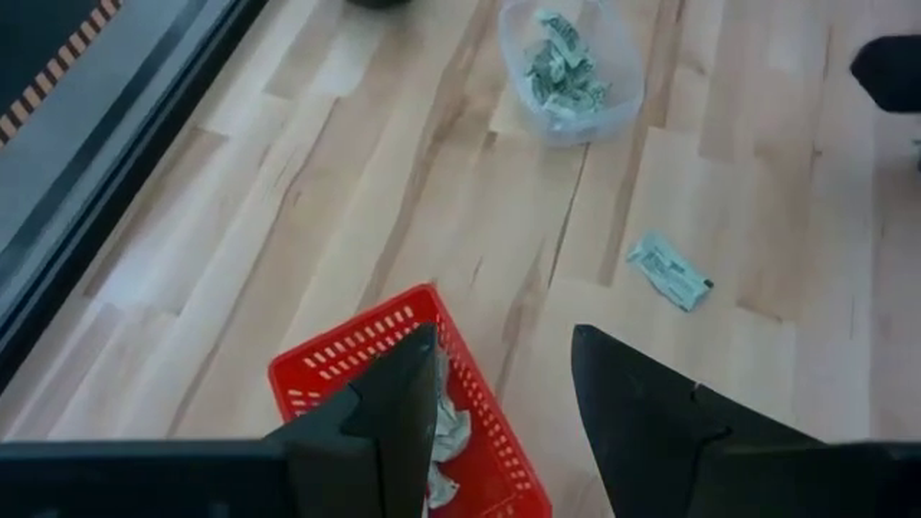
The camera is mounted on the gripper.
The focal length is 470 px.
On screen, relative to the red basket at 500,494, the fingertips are higher.
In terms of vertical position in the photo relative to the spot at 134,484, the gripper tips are further up.
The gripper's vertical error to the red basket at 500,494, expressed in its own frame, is 7 in down.
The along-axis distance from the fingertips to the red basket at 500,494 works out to 5 in.
